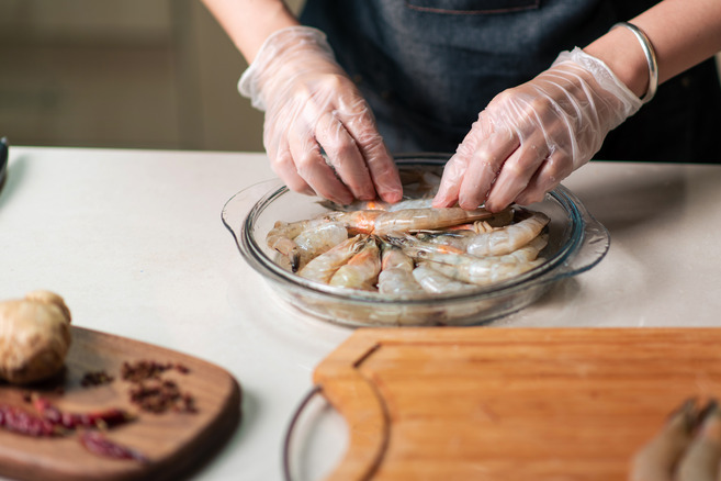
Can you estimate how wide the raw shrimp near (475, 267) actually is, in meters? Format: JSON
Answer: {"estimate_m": 0.019}
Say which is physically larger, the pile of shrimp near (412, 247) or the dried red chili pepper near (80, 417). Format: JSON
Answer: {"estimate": "pile of shrimp"}
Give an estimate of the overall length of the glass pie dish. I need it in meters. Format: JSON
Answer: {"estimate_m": 0.258}
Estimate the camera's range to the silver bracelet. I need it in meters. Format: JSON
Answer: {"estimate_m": 0.895}
